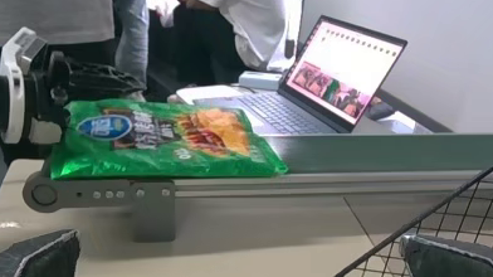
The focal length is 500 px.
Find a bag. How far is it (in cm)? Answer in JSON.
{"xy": [116, 139], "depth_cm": 50.0}
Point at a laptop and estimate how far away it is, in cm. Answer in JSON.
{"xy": [323, 97], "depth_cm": 114.1}
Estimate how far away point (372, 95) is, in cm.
102.2
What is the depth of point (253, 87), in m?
1.370
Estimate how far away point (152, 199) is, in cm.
48.4
